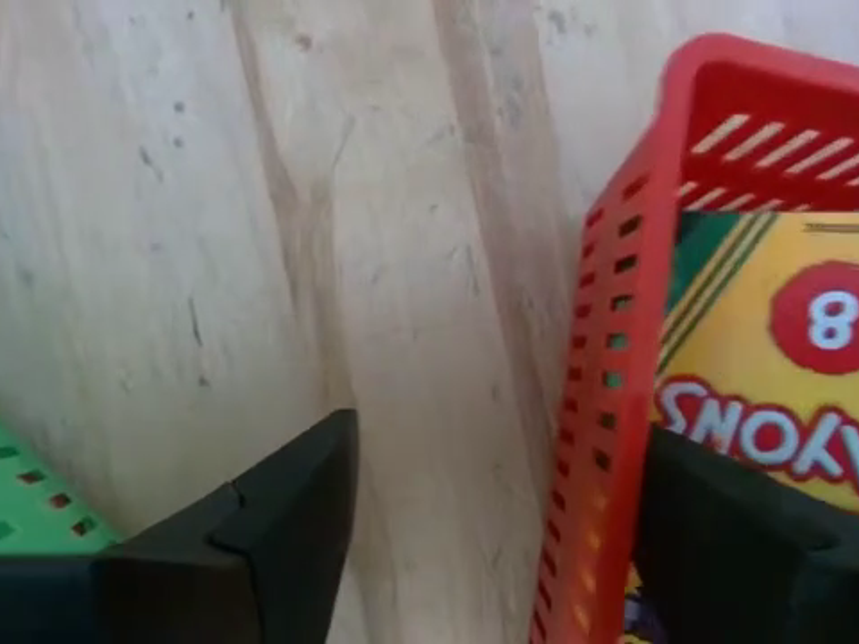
Please estimate the fingertips' distance from the crayon box at [820, 394]. Tell me briefly. The gap from the gripper tips to the crayon box at [820, 394] is around 0.057 m.
